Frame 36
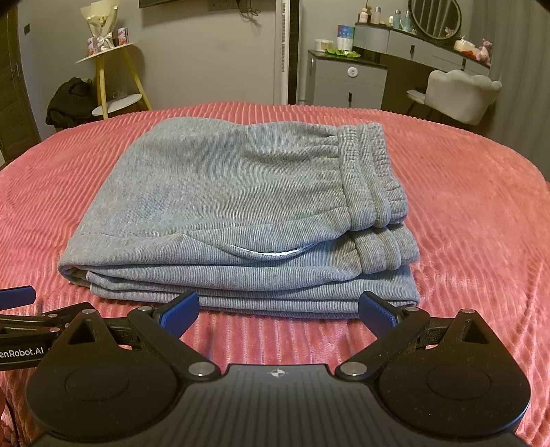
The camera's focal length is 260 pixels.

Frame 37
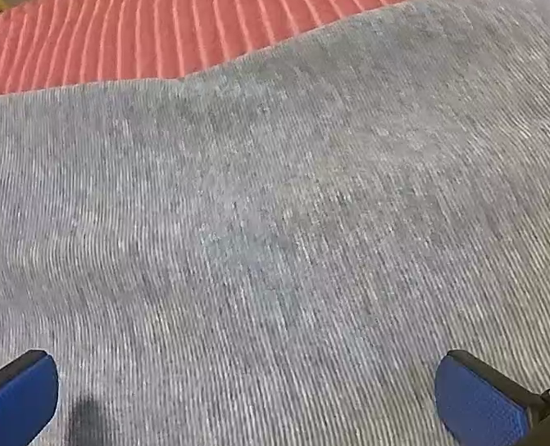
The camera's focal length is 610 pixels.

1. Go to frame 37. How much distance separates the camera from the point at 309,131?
approx. 21.6 cm
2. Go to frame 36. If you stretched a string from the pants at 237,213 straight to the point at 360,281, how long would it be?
approx. 11.3 cm
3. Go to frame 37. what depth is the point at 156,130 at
approx. 22.8 cm
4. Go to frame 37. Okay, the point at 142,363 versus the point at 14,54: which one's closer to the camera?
the point at 142,363
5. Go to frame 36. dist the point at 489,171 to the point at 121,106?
approx. 195.6 cm
